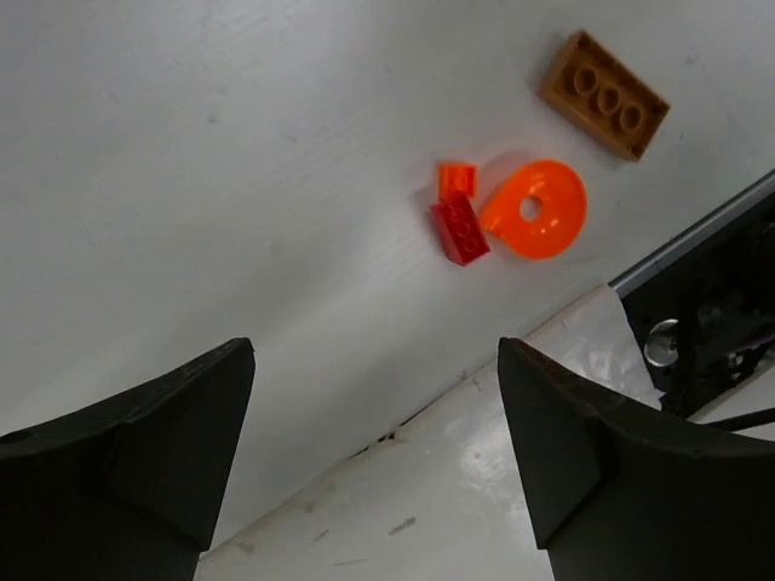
[INFO] TCP to the red brick seen at (459, 231) along tool axis: 82 mm
[INFO] lateral move to align with the red brick seen at (459, 231): 38 mm right
